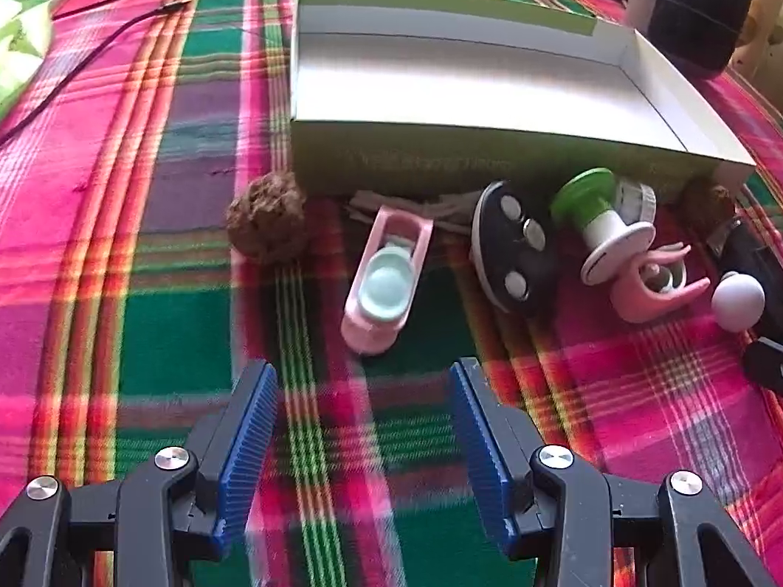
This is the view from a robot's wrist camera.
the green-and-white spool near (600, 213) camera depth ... 0.147 meters
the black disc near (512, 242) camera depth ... 0.137 meters
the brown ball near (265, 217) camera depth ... 0.132 meters
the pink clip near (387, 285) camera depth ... 0.124 meters
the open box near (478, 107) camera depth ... 0.218 meters
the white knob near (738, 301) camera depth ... 0.137 meters
